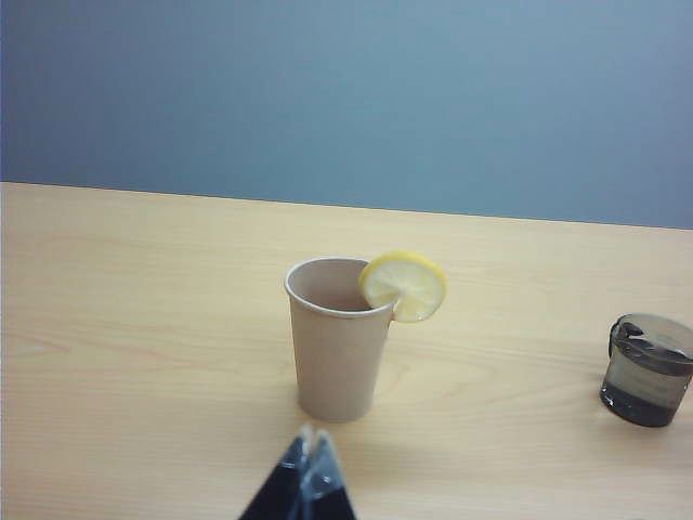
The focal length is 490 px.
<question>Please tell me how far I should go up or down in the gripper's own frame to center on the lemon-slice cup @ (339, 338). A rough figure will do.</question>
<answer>Down: 10 centimeters.</answer>
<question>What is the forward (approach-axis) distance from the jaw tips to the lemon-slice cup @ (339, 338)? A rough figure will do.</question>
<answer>17 centimeters.</answer>
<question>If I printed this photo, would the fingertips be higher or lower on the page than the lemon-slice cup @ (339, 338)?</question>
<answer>Lower.</answer>
